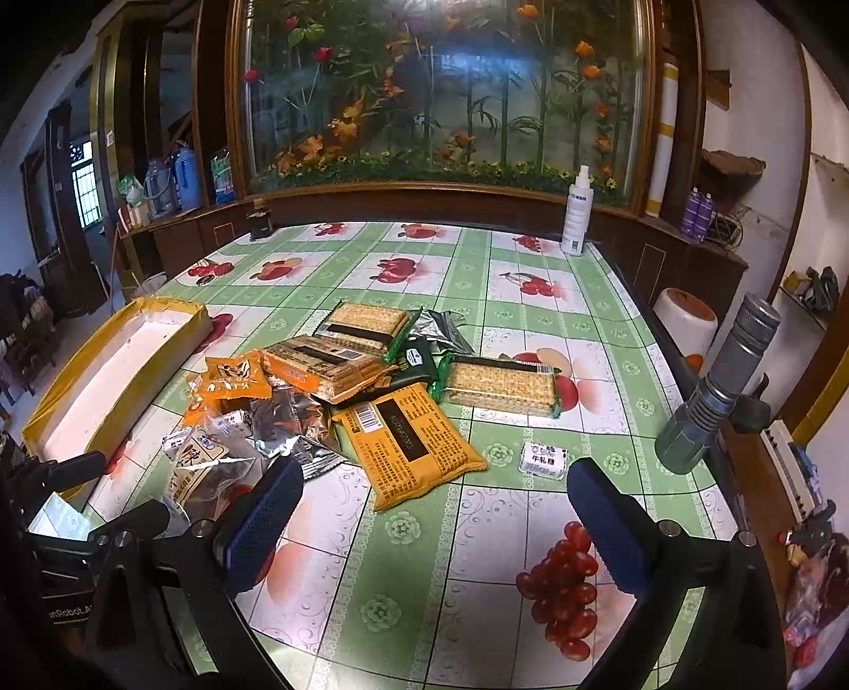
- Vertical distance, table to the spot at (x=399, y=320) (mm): 42
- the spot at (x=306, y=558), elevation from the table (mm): 0
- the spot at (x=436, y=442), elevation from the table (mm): 20
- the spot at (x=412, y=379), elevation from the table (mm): 17
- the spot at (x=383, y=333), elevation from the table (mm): 38
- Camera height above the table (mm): 199
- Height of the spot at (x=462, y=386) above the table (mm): 17
